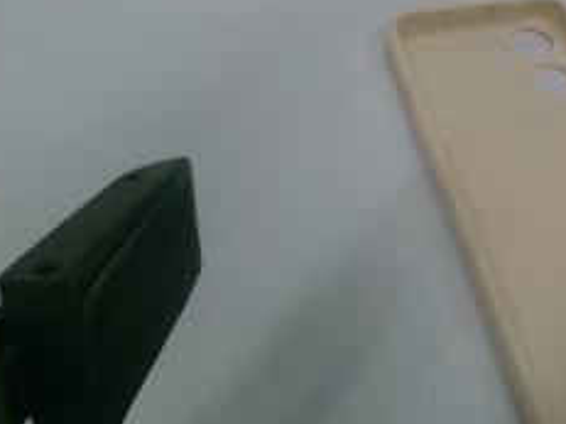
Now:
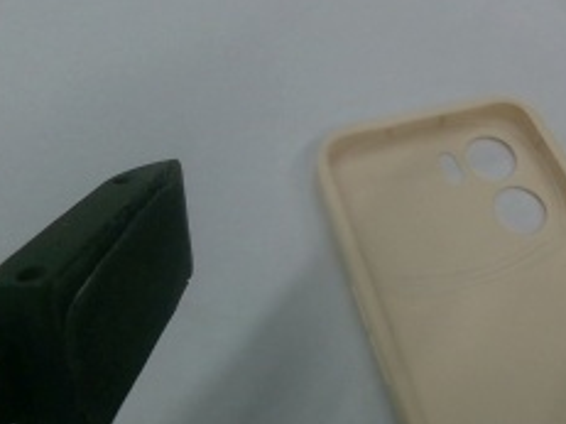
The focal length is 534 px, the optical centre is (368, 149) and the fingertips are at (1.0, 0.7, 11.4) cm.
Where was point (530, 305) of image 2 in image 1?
[557, 146]
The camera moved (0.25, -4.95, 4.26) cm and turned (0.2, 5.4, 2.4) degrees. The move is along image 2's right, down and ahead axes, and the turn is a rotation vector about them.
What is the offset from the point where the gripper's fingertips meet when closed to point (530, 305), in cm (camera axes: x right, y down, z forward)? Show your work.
In image 1: (557, 146)
Lens distortion: small
With the camera's turn undone = (557, 146) rotated by (-0.2, -5.4, -2.4) degrees = (502, 141)
Disparity in y = 141 - 305 = -164 px
Pixels from centre = 141 - 149 = -8 px
Depth = (focal length * move down - pixels from centre * move ahead) / disparity = (534 * (-4.95) - (-8) * 4.26) / (-164) = (-2643.3 - (-34.08)) / (-164) = -2609.22 / (-164) = 15.9 cm
Right of the camera = (x - centre x) * depth / focal length = (530 - 368) * 15.9 / 534 = 4.8 cm
Down from the camera = (y - centre y) * depth / focal length = (305 - 149) * 15.9 / 534 = 4.6 cm
Offset = (right, down, depth) - fingertips = (4.8, 4.6, 15.9) - (1.0, 0.7, 11.4) = (3.8, 3.9, 4.5) cm
Between the fingers? no
